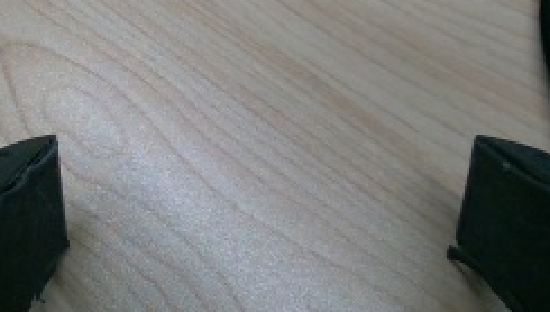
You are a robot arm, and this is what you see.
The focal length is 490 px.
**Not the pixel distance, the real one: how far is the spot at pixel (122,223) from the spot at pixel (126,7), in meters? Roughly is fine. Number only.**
0.06

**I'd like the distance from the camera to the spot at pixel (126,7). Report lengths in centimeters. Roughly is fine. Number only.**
13

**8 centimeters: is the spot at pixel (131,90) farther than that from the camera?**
yes

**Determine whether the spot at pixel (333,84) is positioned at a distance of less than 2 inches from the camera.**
no

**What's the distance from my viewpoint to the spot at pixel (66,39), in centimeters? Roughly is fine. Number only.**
12

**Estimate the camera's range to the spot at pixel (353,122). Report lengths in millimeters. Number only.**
120

